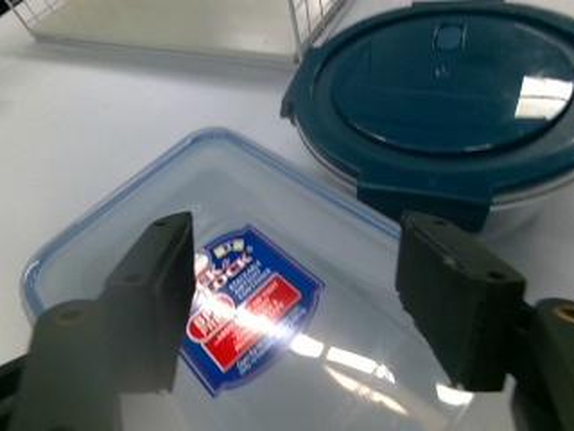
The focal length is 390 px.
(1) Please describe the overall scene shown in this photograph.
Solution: A clear plastic item with a pale blue rim and a blue and red label lies on a white surface, beside a container with a dark teal lid. Part of a white wire rack or basket is visible at the top. Two dark gripper fingers extend into the view from the left and right sides.
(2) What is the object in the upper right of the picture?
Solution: It is a food container with a dark teal lid.
(3) Figure out the depth difference between the spot at pixel 26,83 and the closer spot at pixel 429,272
Use cm.
Solution: 33.3 cm, approximately.
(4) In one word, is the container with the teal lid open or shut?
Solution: Shut
(5) Checking: how far is the spot at pixel 540,320 from the spot at pixel 504,171? Use cm.
Solution: Estimated: 10.2 cm.
(6) Measure the spot at pixel 26,83 to the dark teal clip lid at pixel 458,88, straight line. Use cm.
Solution: Close to 44.9 cm.
